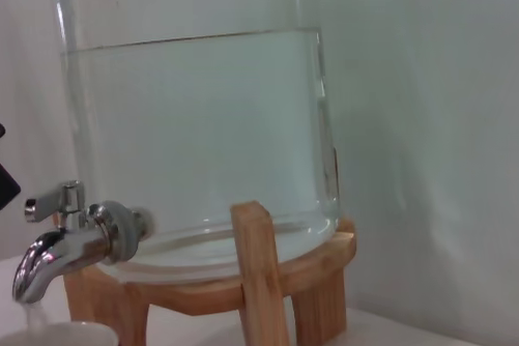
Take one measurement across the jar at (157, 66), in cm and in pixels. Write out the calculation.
Actual span ≈ 14.1 cm
Edge pixels: (65, 76), (321, 49)
Apparent span = sqrt((321 - 65)^2 + (76 - 49)^2) = 257 px
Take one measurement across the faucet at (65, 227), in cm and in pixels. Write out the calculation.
Actual span ≈ 4.0 cm
Edge pixels: (50, 193), (83, 266)
Apparent span = sqrt((83 - 50)^2 + (266 - 193)^2) = 80 px
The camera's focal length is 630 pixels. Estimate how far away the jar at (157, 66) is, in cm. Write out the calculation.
Distance from the camera = focal length * actual span / apparent span = 630 * 14.1 / 257 = 34.6 cm
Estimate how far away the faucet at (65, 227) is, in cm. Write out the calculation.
Distance from the camera = focal length * actual span / apparent span = 630 * 4.0 / 80 = 31.5 cm
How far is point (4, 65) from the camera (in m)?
0.911
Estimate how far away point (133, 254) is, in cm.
33.0
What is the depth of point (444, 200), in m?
0.452
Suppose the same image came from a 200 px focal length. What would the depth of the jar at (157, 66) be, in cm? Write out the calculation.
Distance from the camera = focal length * actual span / apparent span = 200 * 14.1 / 257 = 11.0 cm
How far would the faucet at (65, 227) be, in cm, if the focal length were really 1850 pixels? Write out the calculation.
Distance from the camera = focal length * actual span / apparent span = 1850 * 4.0 / 80 = 92.5 cm
